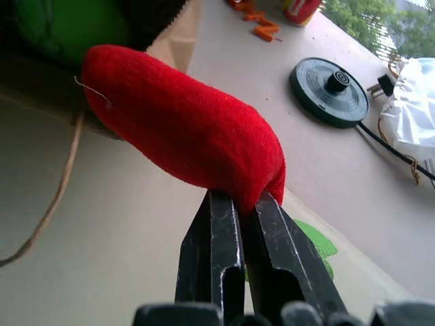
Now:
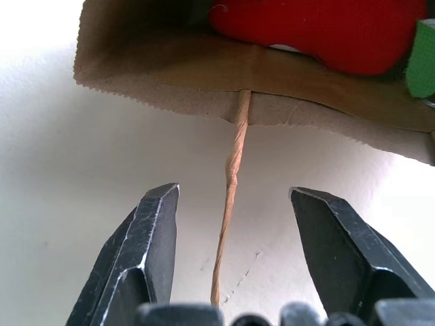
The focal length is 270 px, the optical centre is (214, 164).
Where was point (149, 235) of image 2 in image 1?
on the gripper
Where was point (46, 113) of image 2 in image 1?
out of view
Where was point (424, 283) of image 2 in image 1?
on the gripper
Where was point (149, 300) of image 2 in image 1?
on the gripper
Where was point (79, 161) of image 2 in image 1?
out of view
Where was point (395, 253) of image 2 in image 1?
on the gripper
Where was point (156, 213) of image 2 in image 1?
on the gripper
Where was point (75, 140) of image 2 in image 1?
out of view
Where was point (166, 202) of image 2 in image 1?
on the gripper
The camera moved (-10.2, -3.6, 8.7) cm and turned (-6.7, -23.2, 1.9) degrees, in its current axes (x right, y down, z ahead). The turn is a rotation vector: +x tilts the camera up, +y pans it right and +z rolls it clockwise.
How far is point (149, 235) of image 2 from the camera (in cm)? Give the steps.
In image 1: it moves with the camera, so can't triangulate
Depth ~ 6.4 cm
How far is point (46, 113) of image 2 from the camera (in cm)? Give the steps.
In image 1: out of view, so can't triangulate
Depth ~ 15.9 cm
